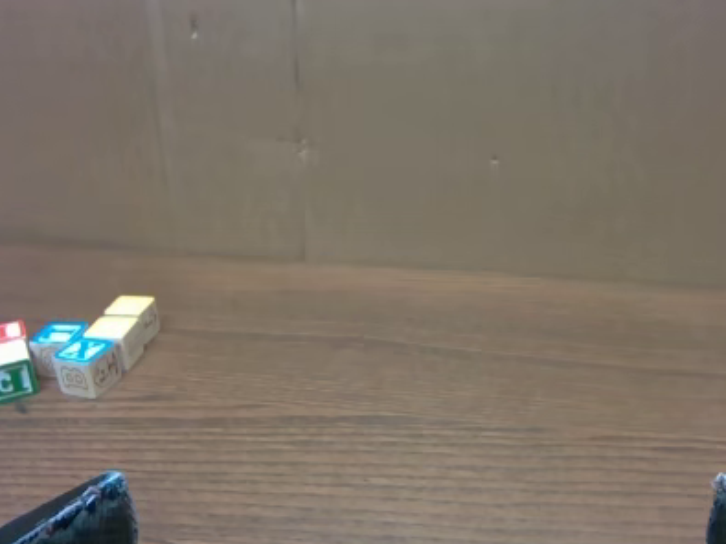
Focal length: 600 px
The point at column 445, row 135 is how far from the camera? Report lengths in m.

0.571m

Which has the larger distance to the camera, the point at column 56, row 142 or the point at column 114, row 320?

The point at column 56, row 142

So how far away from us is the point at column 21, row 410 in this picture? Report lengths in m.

0.422m

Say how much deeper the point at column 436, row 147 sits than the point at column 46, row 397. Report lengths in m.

0.142m

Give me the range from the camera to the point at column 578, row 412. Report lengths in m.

0.404m

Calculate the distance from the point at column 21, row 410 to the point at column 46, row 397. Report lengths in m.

0.017m

